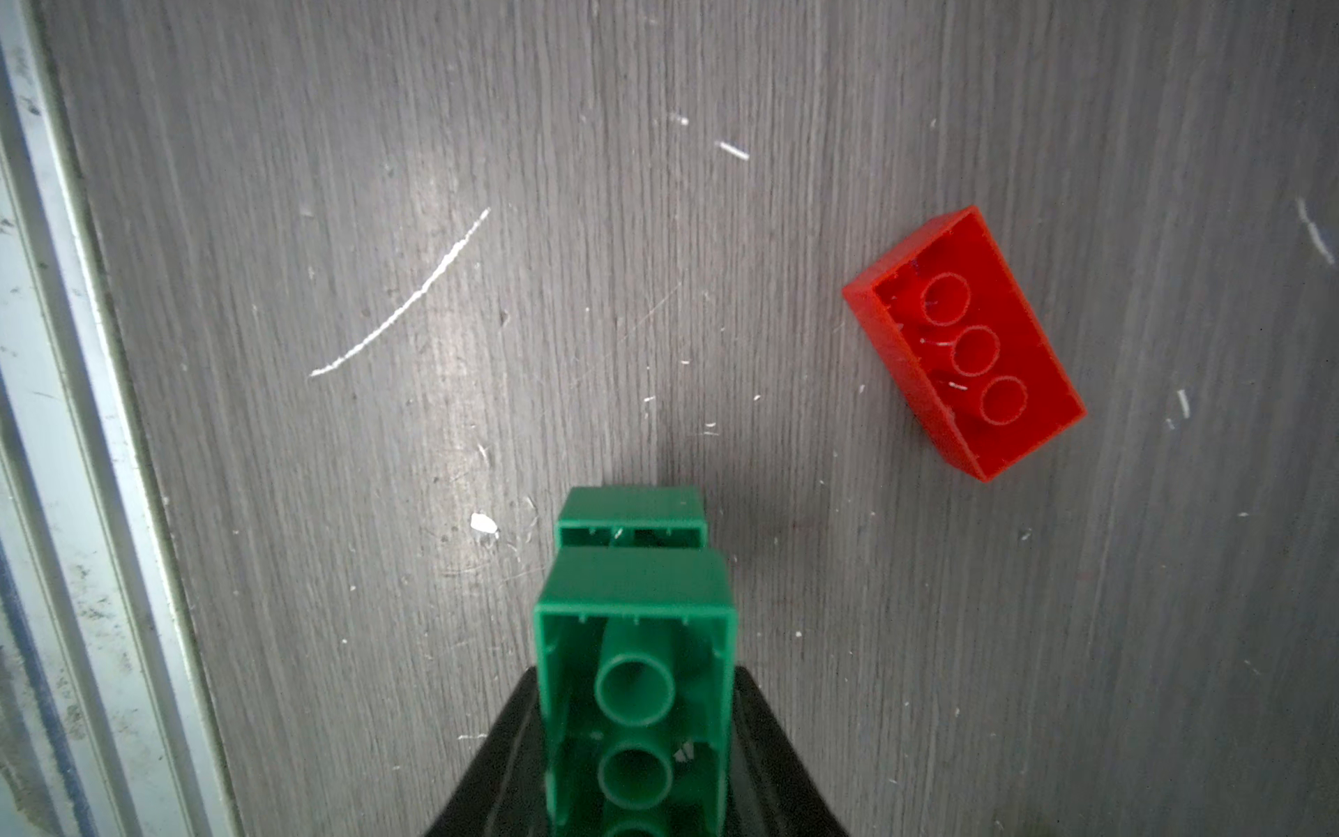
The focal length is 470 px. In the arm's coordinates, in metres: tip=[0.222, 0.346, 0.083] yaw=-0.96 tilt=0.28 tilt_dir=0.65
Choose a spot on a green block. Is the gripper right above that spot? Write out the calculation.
Green block: pixel (634, 580)
Going straight down, the gripper lands at: (650, 689)
Gap right in the picture ~ -0.003 m
Gap up in the picture ~ 0.029 m
Picture right, in the arm's axes = (cos(yaw), sin(yaw)) = (cos(-0.96), sin(-0.96)) = (0.574, -0.819)
Picture up, in the arm's axes = (-sin(yaw), cos(yaw)) = (0.819, 0.574)
Move = gap right * picture right + gap up * picture up = -0.003 * (0.574, -0.819) + 0.029 * (0.819, 0.574) = (0.022, 0.019) m
Target = tip + move = (0.222, 0.346) + (0.022, 0.019) = (0.244, 0.365) m
Distance to move = sqrt(0.022**2 + 0.019**2) = 0.029 m
Lined up (within 0.02 m)? 0.029 >= 0.02, so no
